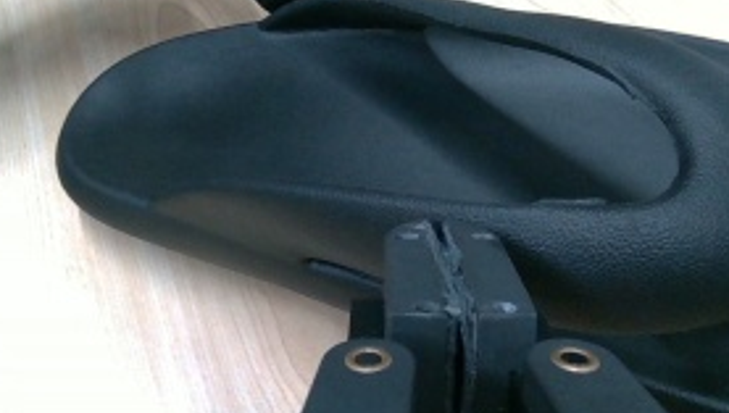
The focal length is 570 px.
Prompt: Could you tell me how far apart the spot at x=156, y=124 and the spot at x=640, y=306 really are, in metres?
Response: Around 0.163 metres, point to point.

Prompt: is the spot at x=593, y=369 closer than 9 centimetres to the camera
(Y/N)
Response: Y

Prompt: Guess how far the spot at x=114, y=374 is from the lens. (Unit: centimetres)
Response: The spot at x=114, y=374 sits about 17.7 centimetres away.

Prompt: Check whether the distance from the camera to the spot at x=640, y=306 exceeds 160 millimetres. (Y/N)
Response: N

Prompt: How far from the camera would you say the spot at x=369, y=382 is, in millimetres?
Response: About 66 millimetres.

